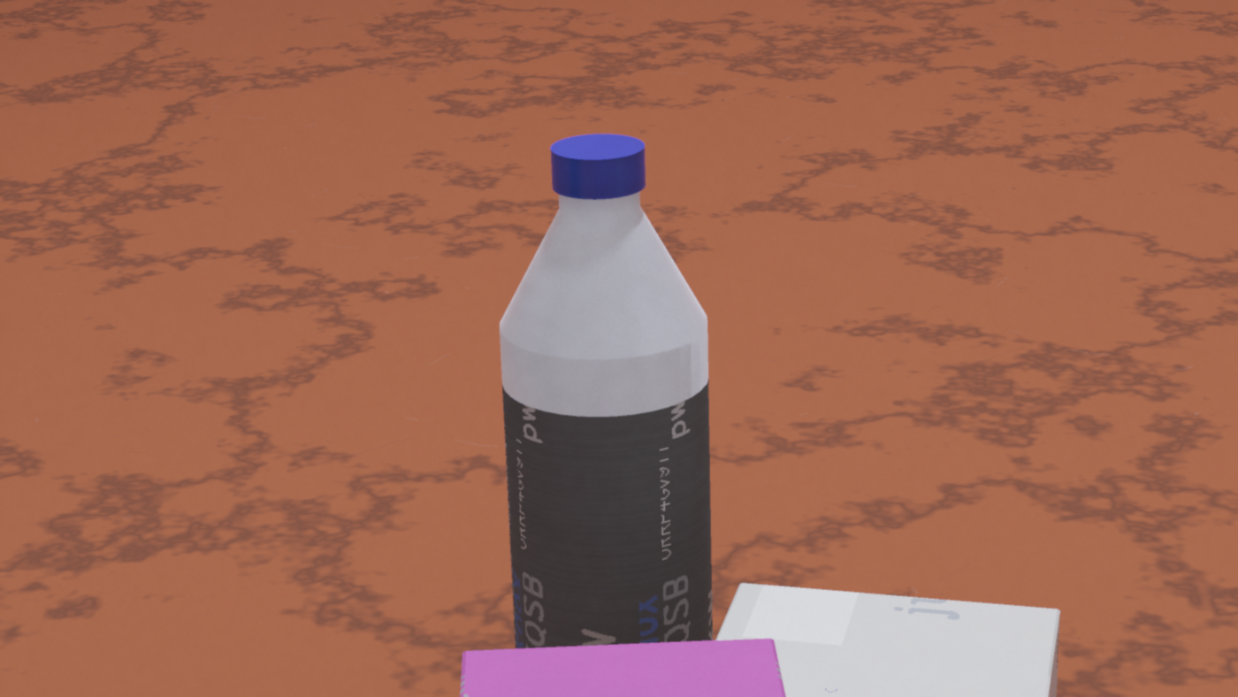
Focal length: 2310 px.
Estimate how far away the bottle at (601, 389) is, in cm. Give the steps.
Physical size ≈ 6.7 cm
Edge pixels: (502, 393), (709, 385)
Apparent size = √((709 - 502)² + (393 - 385)²) = 207 px
Depth = focal length × physical size / apparent size = 2310 × 6.7 / 207 = 74.8 cm
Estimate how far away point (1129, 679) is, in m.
0.80
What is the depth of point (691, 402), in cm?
74.2
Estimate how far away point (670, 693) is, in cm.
46.6
